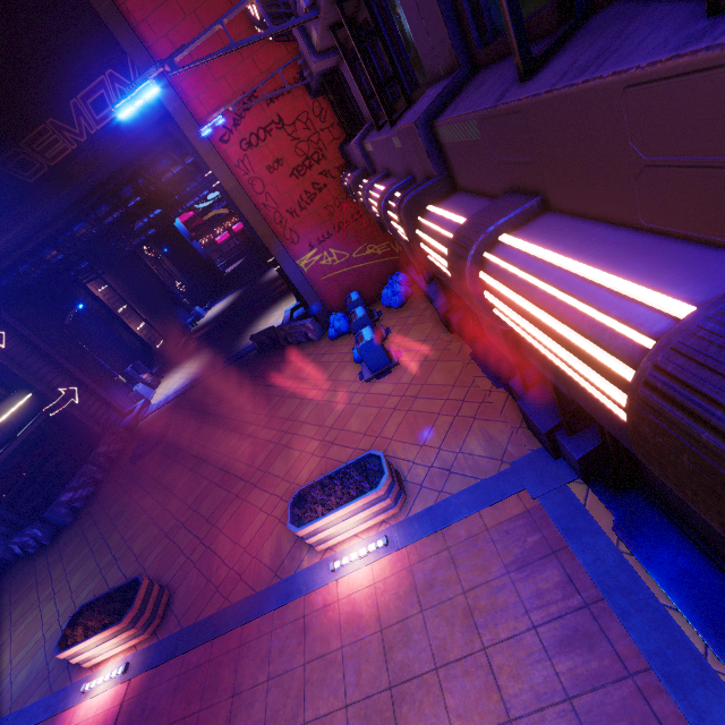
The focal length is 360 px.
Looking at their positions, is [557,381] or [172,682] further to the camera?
[172,682]

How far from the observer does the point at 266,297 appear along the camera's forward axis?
25766mm

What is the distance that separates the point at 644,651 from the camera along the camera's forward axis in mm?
3943

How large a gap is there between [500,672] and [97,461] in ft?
59.7

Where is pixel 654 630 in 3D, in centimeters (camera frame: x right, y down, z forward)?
(324, 297, 402)

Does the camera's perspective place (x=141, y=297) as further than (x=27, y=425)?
Yes

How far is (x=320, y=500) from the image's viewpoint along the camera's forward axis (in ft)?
23.2

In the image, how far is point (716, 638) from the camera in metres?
3.75

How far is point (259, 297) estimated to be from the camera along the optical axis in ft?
87.1

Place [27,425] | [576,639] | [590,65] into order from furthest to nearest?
1. [27,425]
2. [576,639]
3. [590,65]

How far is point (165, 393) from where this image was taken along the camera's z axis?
20922 millimetres

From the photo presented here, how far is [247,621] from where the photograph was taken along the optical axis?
6.81m

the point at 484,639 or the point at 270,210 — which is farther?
the point at 270,210

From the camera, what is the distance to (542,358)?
163 inches

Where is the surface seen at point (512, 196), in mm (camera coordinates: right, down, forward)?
(1051, -1162, 2537)

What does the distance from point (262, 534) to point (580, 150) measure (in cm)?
892

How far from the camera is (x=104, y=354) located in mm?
22297

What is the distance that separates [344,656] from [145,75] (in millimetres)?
9016

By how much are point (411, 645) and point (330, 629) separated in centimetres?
149

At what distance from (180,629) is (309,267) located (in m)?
11.3

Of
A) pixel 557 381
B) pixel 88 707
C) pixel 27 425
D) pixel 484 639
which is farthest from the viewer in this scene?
pixel 27 425

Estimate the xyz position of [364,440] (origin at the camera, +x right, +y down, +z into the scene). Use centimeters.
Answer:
(4, 191, 895)

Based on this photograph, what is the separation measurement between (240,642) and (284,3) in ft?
44.6
